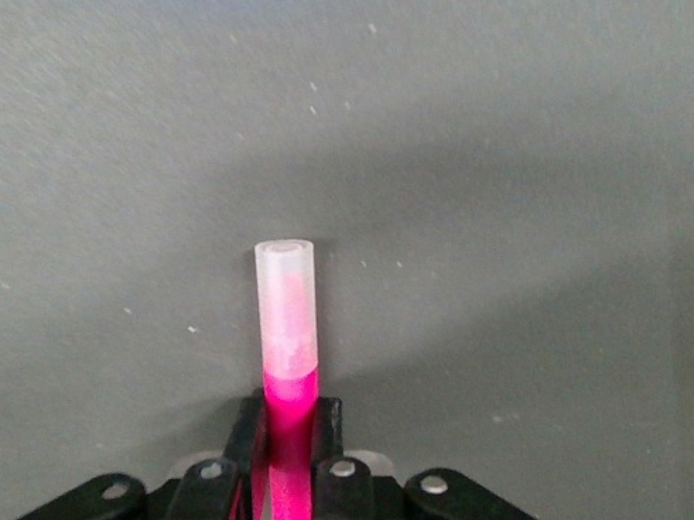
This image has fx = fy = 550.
the pink marker seen at 289,369 distance to camera (meters) ... 0.151
the spot at pixel 423,171 distance to camera (meters) ... 0.155
measured depth of the spot at pixel 232,379 (meters) ... 0.164
est. distance the spot at pixel 130,370 to the pink marker seen at 289,369 (meters) ... 0.049
the spot at pixel 130,370 distance to camera (meters) ... 0.160
